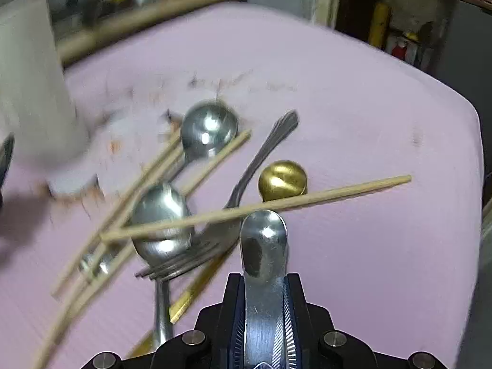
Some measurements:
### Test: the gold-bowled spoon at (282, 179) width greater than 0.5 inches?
Yes

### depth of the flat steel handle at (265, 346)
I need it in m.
0.105 metres

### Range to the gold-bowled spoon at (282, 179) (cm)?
16.4 centimetres

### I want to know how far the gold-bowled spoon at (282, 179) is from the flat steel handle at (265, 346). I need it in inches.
3.6 inches

